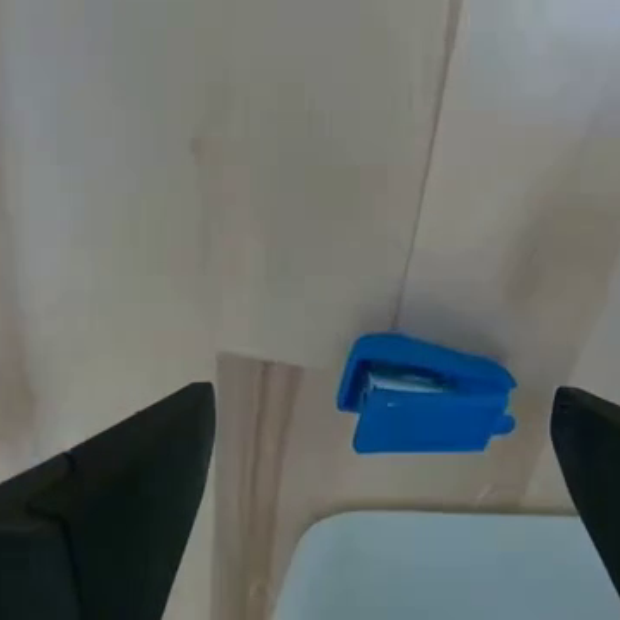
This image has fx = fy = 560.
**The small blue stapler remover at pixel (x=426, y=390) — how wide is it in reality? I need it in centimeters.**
2.4 centimetres

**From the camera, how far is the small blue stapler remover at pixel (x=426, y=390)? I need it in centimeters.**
11.8 centimetres

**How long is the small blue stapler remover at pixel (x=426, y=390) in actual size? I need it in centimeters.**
3.7 centimetres

